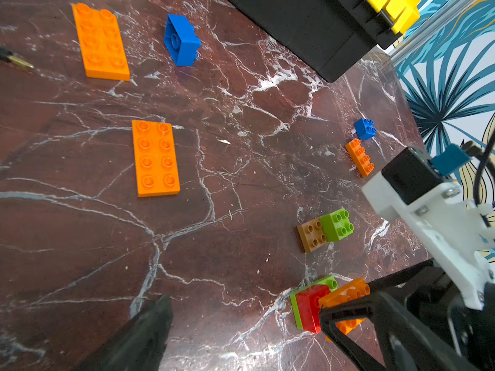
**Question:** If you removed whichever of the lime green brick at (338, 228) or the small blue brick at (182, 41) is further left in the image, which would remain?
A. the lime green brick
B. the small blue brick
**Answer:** A

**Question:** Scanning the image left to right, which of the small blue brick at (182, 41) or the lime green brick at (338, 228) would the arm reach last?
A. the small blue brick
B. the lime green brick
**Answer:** B

